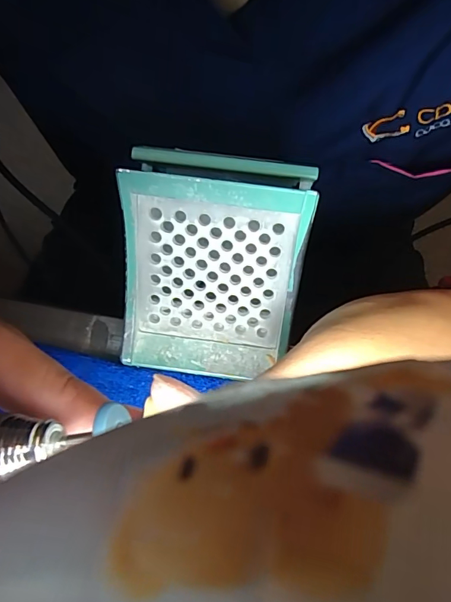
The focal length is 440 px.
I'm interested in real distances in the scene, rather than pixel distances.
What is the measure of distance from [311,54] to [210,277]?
134 mm

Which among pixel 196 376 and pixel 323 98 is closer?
pixel 196 376

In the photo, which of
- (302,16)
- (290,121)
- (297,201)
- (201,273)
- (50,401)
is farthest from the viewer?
(290,121)

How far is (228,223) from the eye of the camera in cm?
17.9

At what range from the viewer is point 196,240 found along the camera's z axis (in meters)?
0.184

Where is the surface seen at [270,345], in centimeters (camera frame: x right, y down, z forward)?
(2.1, 2.1, 20.5)

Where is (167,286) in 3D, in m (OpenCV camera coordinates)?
(-0.026, -0.006, 0.196)

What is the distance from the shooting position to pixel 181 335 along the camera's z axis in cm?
20.7

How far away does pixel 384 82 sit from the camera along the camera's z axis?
8.67 inches

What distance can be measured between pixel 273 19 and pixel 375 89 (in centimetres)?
6.5

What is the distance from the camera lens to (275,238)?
18.0 centimetres

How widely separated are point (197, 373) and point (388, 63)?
0.575 feet

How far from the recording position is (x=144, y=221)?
0.598ft

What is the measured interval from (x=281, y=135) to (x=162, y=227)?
11.1 cm

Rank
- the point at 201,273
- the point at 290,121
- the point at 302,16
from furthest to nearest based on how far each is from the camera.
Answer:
the point at 290,121, the point at 302,16, the point at 201,273

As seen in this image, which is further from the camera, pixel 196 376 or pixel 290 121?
pixel 290 121

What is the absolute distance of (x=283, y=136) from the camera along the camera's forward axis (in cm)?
25.3

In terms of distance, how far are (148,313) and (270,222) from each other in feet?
0.230

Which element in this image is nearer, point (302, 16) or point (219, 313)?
point (219, 313)

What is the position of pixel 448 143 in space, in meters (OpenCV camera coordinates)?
(0.139, -0.098, 0.275)

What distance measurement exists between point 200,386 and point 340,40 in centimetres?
18.4

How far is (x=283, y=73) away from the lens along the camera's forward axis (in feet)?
0.788

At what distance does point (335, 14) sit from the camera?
21.7 centimetres
